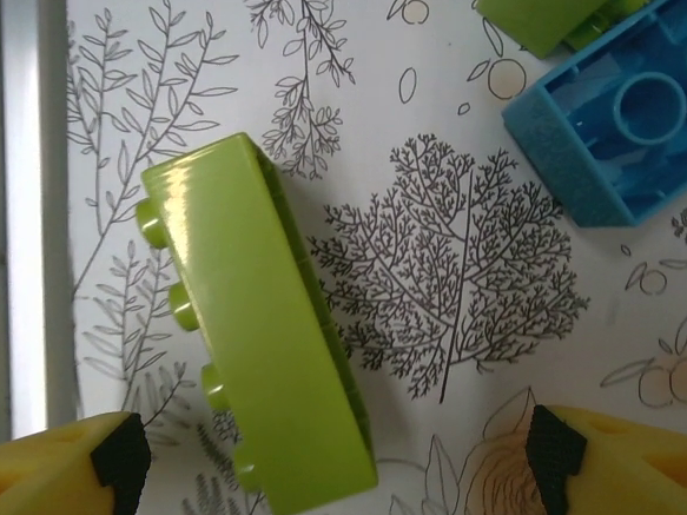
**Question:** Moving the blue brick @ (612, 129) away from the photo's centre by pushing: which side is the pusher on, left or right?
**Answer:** left

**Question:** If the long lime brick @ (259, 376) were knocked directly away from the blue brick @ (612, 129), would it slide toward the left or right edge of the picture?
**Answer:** left

